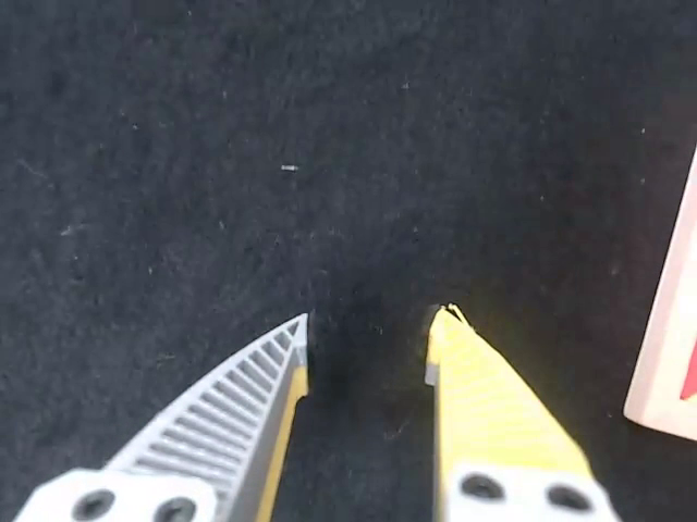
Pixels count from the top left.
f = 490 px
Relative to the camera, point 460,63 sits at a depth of 147 mm.
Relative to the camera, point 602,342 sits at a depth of 151 mm.
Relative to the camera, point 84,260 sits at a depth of 138 mm.
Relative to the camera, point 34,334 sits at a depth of 137 mm.
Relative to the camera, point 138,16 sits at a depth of 139 mm.
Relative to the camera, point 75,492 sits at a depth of 71 mm.
